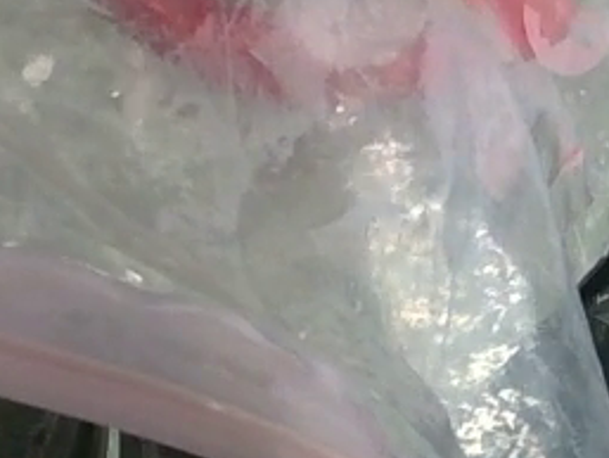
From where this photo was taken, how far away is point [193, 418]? 9.7 centimeters
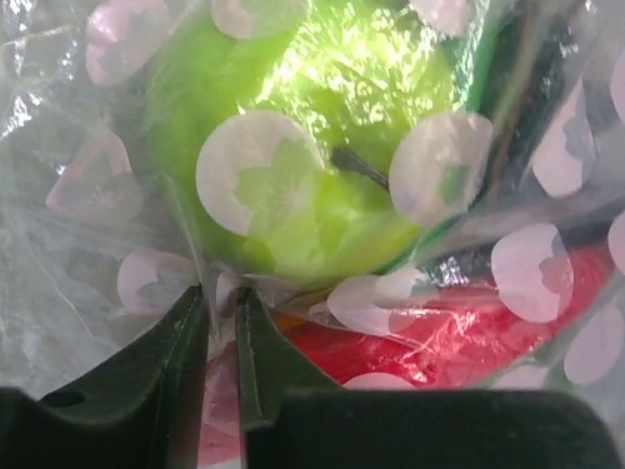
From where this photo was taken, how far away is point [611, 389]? 30.7 centimeters
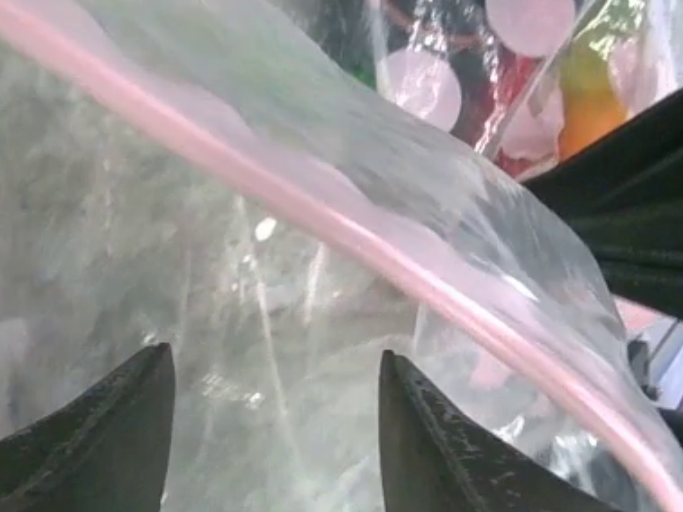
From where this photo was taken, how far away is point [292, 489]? 22.0 centimeters
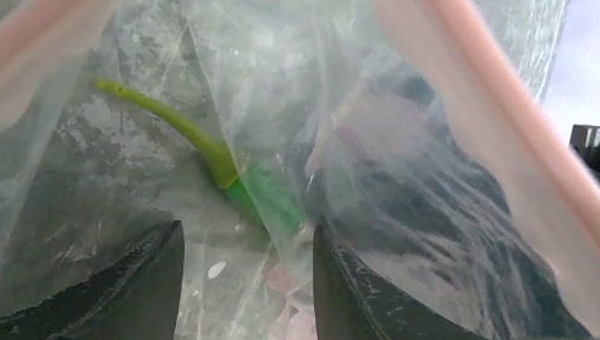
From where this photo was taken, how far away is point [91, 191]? 12.4 centimeters
